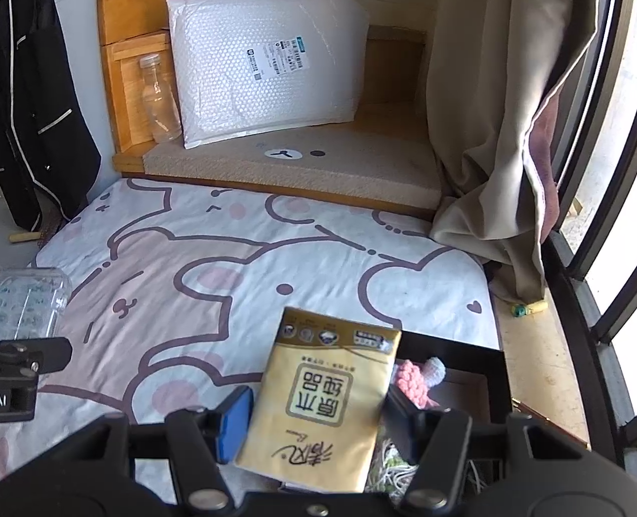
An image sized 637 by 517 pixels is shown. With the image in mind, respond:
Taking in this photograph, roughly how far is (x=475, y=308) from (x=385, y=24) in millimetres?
787

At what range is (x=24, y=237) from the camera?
0.795m

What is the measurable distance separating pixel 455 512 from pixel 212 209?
2.032ft

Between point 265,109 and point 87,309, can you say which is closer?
point 87,309

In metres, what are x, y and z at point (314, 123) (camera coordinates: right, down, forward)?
(-0.010, -0.301, 0.788)

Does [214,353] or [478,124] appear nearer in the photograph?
[214,353]

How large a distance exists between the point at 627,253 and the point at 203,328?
55.5 centimetres

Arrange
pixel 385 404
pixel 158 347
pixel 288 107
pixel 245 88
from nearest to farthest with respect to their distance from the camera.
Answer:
pixel 385 404
pixel 158 347
pixel 245 88
pixel 288 107

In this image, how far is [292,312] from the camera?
146 mm

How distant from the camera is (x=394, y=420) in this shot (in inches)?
4.32

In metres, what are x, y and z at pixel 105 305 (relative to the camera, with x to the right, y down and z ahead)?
(-0.281, 0.055, 0.433)

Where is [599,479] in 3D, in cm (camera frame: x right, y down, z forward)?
(5.3, 3.9, 4.6)

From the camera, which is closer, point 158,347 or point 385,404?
point 385,404

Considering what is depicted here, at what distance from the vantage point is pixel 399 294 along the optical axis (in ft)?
1.616

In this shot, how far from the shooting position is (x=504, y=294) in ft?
1.917

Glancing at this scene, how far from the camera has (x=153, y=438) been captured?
80mm

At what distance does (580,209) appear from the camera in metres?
0.578

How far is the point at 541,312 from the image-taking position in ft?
1.848

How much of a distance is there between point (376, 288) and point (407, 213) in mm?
202

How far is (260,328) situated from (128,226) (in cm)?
32.6

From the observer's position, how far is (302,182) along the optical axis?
635 millimetres

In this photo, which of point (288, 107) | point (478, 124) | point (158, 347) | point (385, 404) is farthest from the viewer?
point (288, 107)

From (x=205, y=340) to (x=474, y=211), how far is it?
44.6 centimetres
